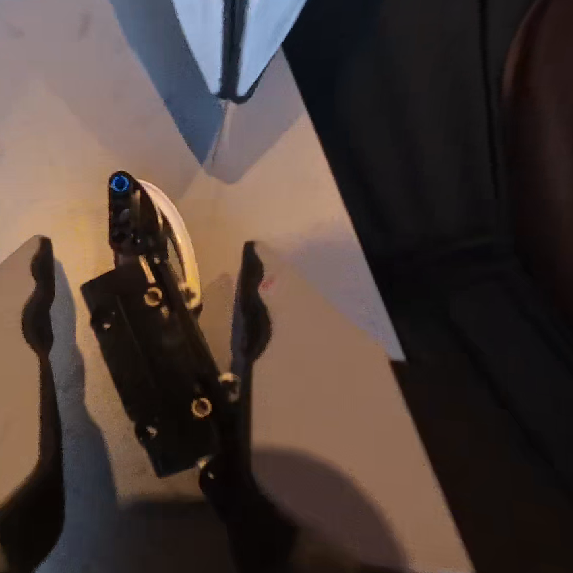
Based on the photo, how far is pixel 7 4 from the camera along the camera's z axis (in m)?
0.162

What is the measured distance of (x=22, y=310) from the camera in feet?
0.308

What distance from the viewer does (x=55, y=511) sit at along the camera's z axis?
7.0 cm

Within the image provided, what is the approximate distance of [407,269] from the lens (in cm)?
31.3

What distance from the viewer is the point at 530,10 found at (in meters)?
0.322

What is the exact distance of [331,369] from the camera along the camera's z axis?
95 millimetres

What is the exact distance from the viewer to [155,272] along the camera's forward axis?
0.475 feet
